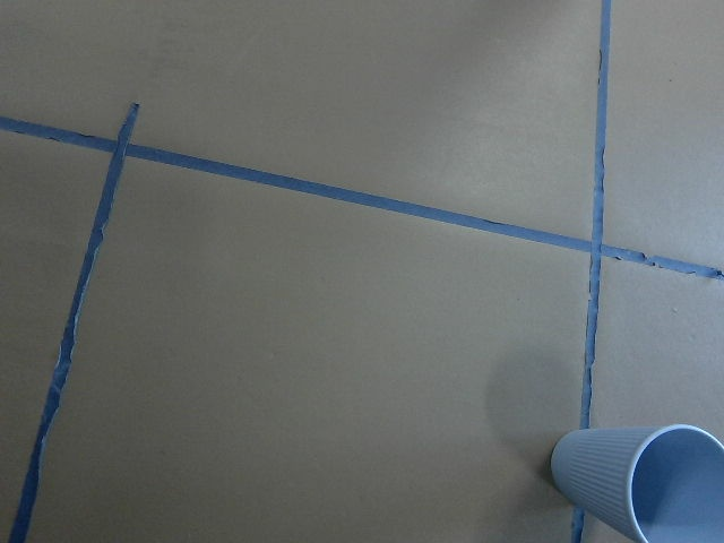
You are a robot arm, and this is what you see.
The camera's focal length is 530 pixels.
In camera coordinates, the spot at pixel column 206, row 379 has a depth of 14.9 in.
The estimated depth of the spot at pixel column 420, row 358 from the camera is 16.3 in.
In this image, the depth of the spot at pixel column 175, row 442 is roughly 14.5 in.
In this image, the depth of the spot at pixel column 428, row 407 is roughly 16.0 in.
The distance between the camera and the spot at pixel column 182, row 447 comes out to 14.5 in.
